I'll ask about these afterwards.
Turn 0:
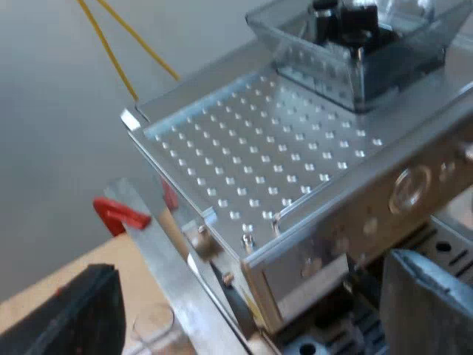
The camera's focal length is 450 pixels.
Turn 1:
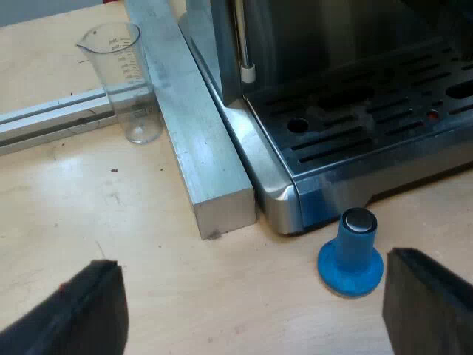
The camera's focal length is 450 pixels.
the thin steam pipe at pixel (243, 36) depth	37.1 centimeters
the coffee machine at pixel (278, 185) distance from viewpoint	35.5 centimeters
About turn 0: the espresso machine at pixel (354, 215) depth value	33.2 centimeters
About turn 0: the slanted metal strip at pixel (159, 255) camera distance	68.9 centimeters
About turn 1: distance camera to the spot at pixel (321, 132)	38.5 centimeters
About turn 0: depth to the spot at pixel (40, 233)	123.9 centimeters
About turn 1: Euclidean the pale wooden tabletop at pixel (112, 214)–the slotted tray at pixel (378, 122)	25.4 centimeters
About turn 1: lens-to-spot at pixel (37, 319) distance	8.8 centimeters
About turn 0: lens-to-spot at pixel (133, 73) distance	111.6 centimeters
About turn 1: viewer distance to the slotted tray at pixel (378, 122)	38.9 centimeters
